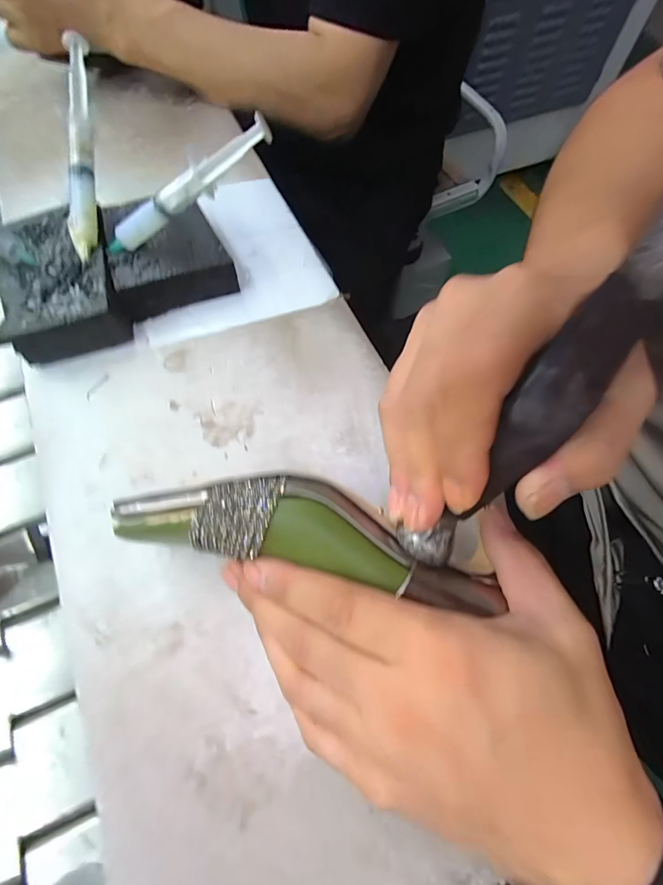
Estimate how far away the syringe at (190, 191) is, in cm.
26.8
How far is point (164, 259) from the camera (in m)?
0.300
